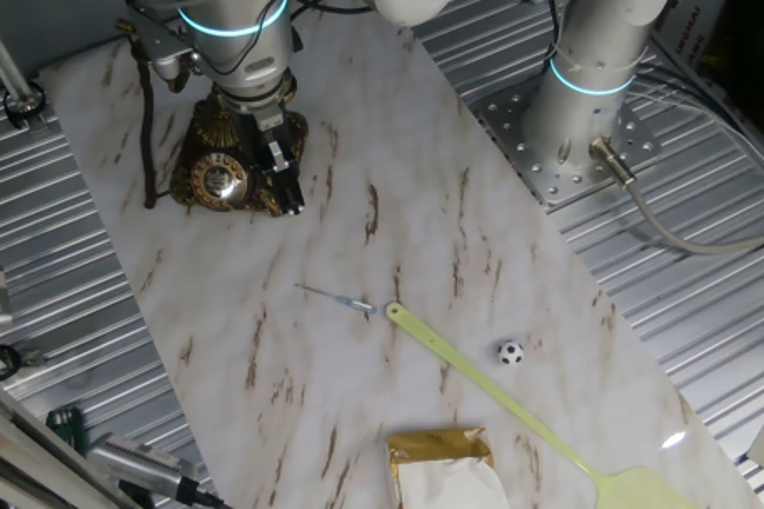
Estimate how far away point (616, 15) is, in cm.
96.0
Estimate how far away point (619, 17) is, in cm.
96.1
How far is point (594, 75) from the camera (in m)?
1.06
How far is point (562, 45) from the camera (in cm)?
105.7
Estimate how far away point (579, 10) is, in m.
1.00
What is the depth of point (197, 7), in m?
0.66
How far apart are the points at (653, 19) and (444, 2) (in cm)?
43.9
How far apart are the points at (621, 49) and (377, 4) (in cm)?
48.6
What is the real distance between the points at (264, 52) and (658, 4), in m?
0.53
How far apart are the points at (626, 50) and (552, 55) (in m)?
0.12
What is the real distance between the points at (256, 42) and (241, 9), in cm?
4.7
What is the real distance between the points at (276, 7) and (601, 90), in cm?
55.6
